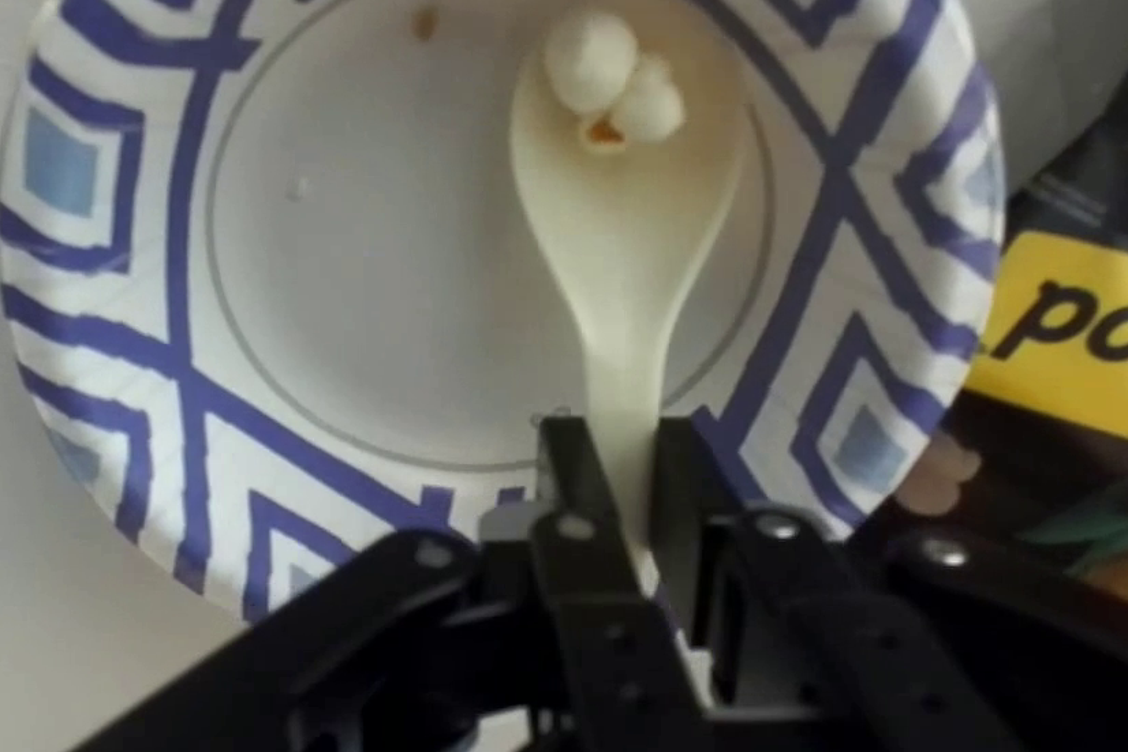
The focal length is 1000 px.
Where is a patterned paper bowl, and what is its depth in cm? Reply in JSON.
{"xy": [292, 326], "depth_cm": 18.5}
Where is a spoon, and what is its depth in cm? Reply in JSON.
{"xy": [626, 210], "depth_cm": 16.5}
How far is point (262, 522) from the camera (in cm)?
17.9
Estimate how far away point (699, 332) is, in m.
0.183
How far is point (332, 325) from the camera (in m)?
0.187
